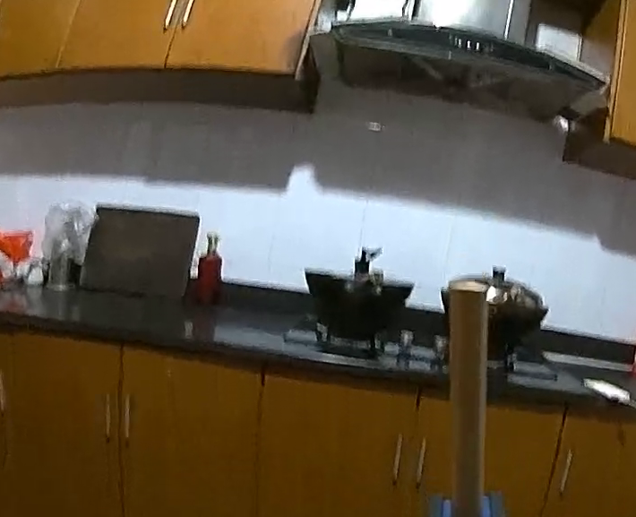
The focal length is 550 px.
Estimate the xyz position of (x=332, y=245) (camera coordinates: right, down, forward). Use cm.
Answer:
(4.8, -4.5, 184.6)

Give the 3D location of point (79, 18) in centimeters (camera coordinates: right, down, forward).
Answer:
(-83.0, -81.5, 158.8)

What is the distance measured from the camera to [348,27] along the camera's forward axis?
4.671 feet

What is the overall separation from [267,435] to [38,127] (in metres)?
1.589

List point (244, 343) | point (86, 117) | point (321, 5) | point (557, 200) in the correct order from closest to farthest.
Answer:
point (244, 343) → point (321, 5) → point (557, 200) → point (86, 117)

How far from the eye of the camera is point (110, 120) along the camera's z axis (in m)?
1.955

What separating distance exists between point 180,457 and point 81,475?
1.065 feet

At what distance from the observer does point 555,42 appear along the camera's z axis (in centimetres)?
179.6

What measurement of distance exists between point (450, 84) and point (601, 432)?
1.134m

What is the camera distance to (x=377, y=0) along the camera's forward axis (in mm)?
1847

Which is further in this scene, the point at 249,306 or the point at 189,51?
the point at 249,306

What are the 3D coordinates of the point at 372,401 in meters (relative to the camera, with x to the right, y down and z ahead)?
(0.124, 0.335, 1.259)

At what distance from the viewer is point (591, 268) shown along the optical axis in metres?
1.759

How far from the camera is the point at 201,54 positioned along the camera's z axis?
5.035ft

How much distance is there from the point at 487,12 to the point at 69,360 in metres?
1.520

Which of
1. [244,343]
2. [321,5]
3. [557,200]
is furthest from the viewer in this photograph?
[557,200]

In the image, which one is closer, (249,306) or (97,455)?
(97,455)

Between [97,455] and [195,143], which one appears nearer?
[97,455]

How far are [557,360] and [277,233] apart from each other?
1027 millimetres

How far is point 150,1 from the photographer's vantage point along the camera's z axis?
155.7 cm

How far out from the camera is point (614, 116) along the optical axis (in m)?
1.416

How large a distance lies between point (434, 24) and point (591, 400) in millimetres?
1072

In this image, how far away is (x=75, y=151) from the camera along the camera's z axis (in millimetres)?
1964
